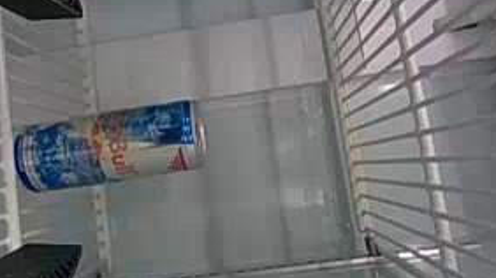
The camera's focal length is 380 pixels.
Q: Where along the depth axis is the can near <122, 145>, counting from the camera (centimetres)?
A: 26.4 cm
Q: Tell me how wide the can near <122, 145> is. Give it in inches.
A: 2.0 in
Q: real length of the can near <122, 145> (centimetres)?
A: 13.5 cm
